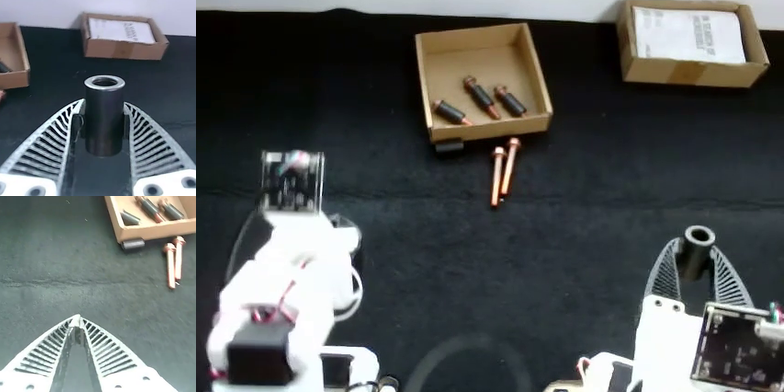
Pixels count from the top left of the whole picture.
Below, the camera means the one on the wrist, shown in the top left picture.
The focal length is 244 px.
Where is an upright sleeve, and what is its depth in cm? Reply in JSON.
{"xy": [104, 119], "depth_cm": 12.2}
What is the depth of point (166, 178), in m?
0.078
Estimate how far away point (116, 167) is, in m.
0.363
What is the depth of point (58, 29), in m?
0.604
